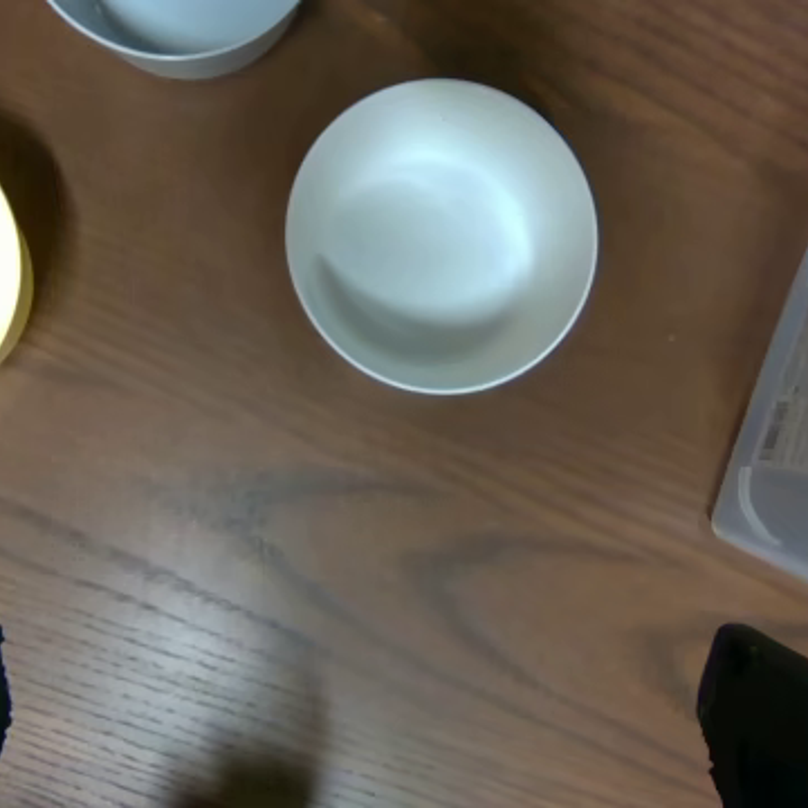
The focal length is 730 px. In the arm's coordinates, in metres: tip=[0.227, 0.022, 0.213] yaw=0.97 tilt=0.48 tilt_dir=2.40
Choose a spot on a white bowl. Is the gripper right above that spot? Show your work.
White bowl: at (441, 232)
Spot straight below the gripper: (302, 492)
Gap right in the picture ≈ 0.060 m
Gap up in the picture ≈ 0.115 m
Picture right, in the arm's axes = (cos(yaw), sin(yaw)) = (cos(0.97), sin(0.97)) = (0.565, 0.825)
Picture up, in the arm's axes = (-sin(yaw), cos(yaw)) = (-0.825, 0.565)
Move = gap right × picture right + gap up × picture up = 0.060 × (0.565, 0.825) + 0.115 × (-0.825, 0.565) = (-0.061, 0.114) m
Target = tip + move = (0.227, 0.022) + (-0.061, 0.114) = (0.166, 0.136) m
Length of the move = √((-0.061)² + 0.114²) = 0.129 m
Lined up (within 0.02 m)? 0.129 ≥ 0.02, so no
